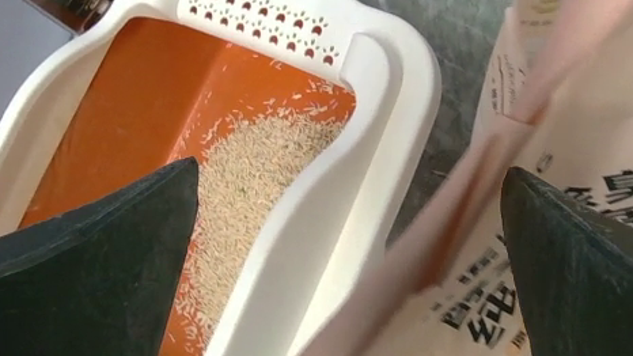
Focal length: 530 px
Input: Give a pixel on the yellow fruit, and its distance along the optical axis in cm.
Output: Can't see any yellow fruit.
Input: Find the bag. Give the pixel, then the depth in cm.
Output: 617,139, 17.4 cm
